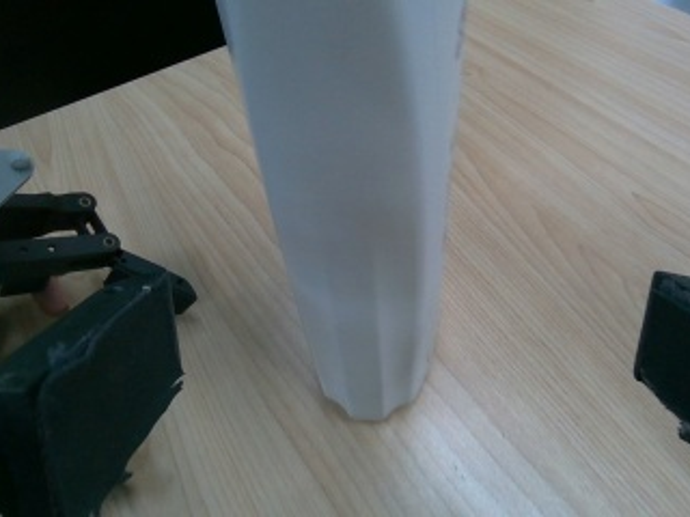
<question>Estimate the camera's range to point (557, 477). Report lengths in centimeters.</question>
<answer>About 18cm.</answer>
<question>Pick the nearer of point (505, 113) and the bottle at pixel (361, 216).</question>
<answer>The bottle at pixel (361, 216).</answer>
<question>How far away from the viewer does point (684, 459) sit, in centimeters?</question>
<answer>About 18cm.</answer>
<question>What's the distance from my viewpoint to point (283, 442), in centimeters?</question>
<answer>About 20cm.</answer>
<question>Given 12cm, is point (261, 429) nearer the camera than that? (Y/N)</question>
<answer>N.</answer>
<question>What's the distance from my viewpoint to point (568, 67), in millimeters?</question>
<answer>About 345mm.</answer>
